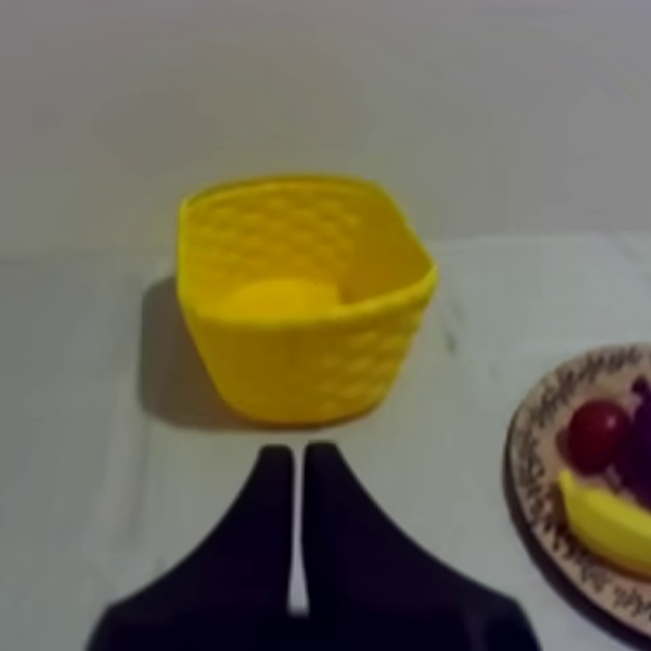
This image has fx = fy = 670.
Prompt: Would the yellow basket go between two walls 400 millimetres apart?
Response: yes

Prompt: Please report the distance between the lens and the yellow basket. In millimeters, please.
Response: 446 millimetres

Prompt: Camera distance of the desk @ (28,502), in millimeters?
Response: 459 millimetres

